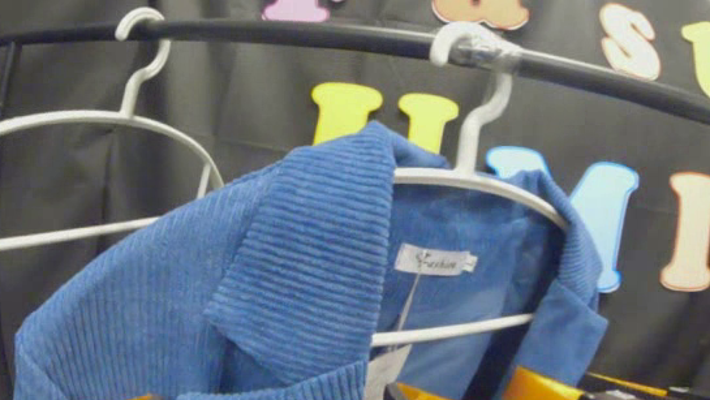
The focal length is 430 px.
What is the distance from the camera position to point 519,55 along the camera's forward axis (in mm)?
210

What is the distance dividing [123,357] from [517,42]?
0.968 m

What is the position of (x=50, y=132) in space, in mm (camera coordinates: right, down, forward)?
(-682, -173, 746)

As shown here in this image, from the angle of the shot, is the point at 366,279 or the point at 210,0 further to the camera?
the point at 210,0

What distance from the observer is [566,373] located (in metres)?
0.254

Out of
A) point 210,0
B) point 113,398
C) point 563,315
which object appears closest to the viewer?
point 113,398

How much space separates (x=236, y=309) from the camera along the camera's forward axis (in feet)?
0.488

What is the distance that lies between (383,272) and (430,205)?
77 millimetres

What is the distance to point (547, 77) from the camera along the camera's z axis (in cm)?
21.3

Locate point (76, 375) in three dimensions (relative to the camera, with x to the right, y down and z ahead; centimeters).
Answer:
(-11.3, 8.9, 13.3)

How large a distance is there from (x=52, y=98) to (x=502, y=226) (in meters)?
0.953

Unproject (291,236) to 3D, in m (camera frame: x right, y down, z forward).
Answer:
(-0.024, 0.016, 0.154)

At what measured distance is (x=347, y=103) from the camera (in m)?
0.895

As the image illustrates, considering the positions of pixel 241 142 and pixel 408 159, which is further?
pixel 241 142

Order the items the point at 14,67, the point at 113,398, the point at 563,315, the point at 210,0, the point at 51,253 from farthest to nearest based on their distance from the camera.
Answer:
the point at 210,0 > the point at 51,253 > the point at 14,67 > the point at 563,315 > the point at 113,398

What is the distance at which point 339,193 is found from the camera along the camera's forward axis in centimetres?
15.9

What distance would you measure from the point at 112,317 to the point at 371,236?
0.110 meters

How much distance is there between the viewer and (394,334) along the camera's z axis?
0.736 ft

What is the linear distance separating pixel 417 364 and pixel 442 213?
0.382 feet

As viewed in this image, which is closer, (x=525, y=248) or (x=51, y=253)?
(x=525, y=248)

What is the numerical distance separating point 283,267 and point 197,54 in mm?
951

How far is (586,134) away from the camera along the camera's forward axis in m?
0.777

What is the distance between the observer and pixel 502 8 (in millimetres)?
851
